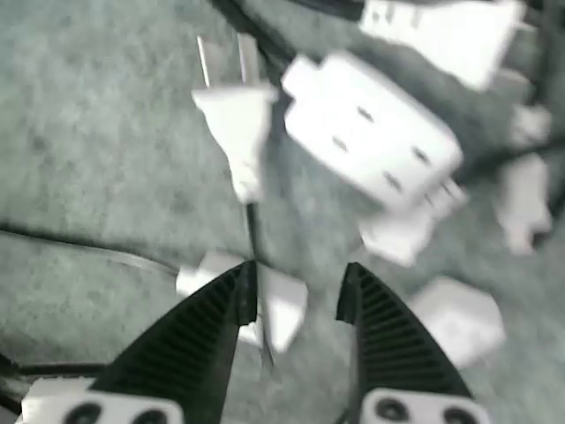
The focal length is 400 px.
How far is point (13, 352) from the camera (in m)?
0.24
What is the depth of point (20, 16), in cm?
13.0
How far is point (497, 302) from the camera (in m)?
0.18
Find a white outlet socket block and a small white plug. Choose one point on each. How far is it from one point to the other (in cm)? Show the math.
White outlet socket block: pixel (356, 121), depth ≈ 12.7 cm
Small white plug: pixel (287, 291), depth ≈ 18.5 cm
Gap across the image ≈ 7.0 cm
Depth gap = 18.5 − 12.7 = 5.8 cm
Straight-line distance = √(gap across the image² + depth gap²) = √(7.0² + 5.8²) = 9.1 cm
